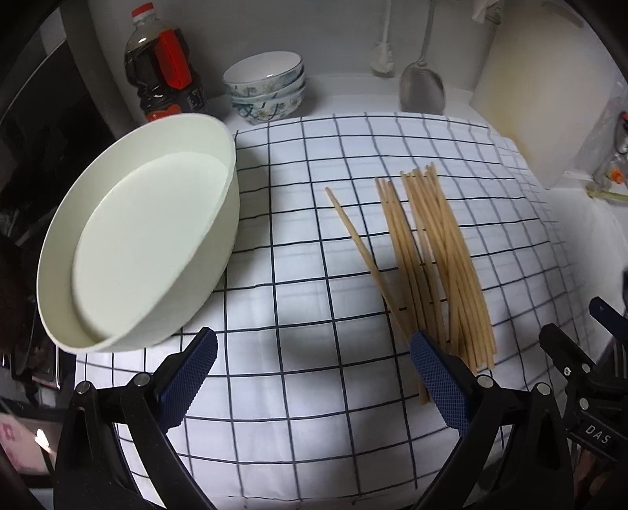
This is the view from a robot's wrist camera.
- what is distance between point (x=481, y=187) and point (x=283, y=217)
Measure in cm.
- About 26.9 cm.
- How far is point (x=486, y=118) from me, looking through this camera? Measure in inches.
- It's 14.1 in away.
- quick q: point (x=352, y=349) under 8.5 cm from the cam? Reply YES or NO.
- NO
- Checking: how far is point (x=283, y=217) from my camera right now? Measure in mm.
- Estimated at 243 mm.
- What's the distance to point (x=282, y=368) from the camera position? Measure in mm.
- 179 mm.
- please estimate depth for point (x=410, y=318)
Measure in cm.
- Point (x=410, y=318) sits about 19.3 cm away.
